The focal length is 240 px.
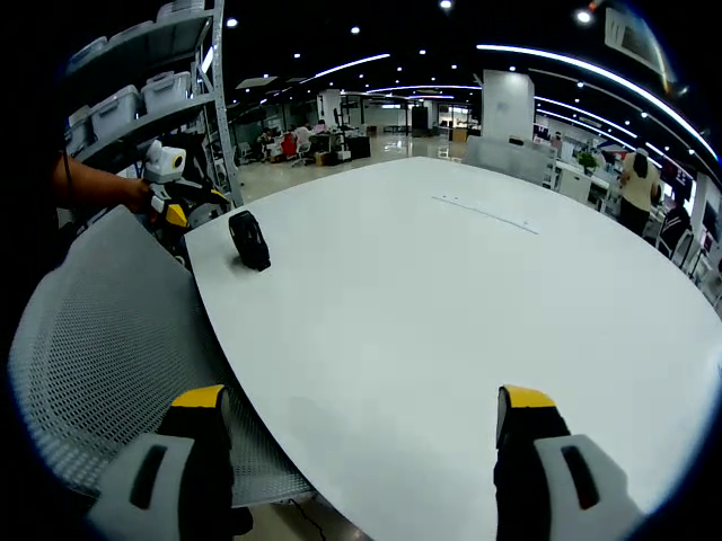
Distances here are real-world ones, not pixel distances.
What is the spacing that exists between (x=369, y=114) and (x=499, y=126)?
10.820 ft

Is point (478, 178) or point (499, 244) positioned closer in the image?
point (499, 244)

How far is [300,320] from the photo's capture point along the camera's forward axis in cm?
27.5

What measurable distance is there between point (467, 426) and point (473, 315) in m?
0.138

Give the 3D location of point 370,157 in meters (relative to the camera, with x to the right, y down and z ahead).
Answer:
(0.114, -2.500, 4.448)

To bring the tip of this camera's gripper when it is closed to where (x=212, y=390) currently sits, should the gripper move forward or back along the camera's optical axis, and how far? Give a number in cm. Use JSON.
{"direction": "back", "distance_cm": 3.9}

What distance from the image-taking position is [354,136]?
434.8 cm

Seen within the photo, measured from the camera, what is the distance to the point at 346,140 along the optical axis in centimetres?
419.8

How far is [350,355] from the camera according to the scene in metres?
0.233

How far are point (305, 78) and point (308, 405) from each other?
22.933 ft

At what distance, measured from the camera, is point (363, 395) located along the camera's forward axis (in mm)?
197

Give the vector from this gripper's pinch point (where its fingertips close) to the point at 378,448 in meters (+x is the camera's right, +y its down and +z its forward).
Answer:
(0.007, 0.074, 0.031)

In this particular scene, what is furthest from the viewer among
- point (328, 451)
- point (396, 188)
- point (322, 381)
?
point (396, 188)

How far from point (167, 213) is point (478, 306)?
1.476ft

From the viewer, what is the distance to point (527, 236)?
1.371 ft

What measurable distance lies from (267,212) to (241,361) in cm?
45.9

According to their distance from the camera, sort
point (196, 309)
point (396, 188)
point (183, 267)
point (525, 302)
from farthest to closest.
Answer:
1. point (396, 188)
2. point (183, 267)
3. point (196, 309)
4. point (525, 302)

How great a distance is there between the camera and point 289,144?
4.401 metres

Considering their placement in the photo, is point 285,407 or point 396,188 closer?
point 285,407

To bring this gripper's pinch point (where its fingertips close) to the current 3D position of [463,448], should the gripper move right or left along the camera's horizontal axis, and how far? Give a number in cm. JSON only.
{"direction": "right", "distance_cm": 7.6}

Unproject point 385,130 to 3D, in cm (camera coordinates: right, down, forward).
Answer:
(52.5, -386.6, 531.9)

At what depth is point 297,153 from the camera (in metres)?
4.418

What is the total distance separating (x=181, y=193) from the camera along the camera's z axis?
336 mm

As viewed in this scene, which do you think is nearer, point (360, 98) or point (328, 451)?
point (328, 451)

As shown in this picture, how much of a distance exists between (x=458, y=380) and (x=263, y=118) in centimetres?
710.2

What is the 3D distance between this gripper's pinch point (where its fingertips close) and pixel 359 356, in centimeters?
10.8

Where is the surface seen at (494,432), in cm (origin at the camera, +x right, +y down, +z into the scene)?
(11.2, 13.2, 15.2)
